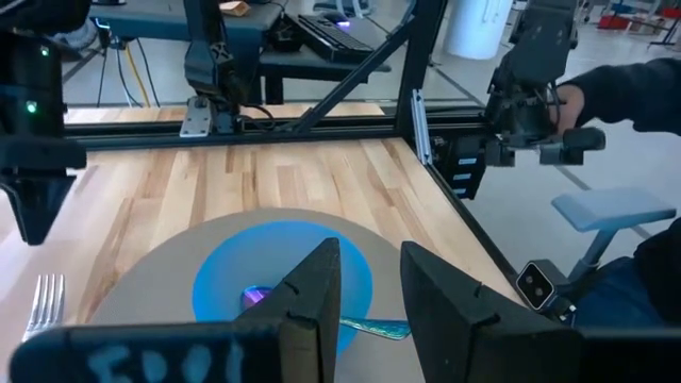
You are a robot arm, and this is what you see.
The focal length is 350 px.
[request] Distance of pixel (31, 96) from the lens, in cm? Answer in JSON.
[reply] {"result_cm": 30.8}
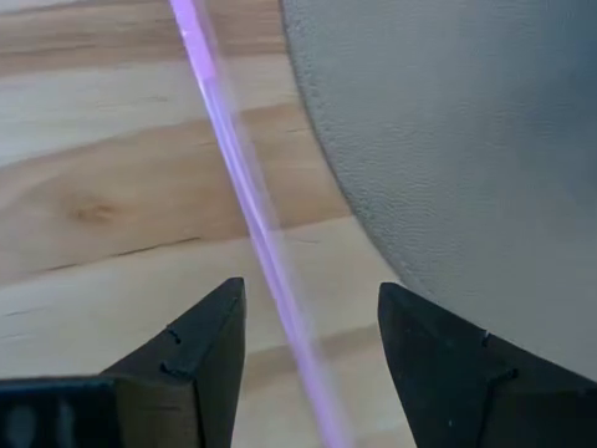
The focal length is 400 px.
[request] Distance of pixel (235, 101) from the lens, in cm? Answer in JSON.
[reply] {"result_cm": 13.8}
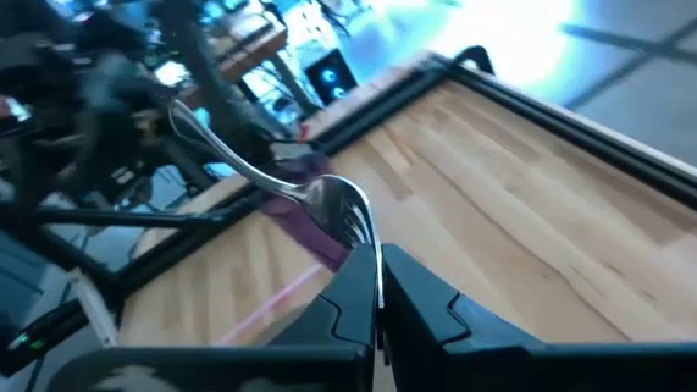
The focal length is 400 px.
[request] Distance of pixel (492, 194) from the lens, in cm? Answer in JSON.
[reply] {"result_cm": 48.6}
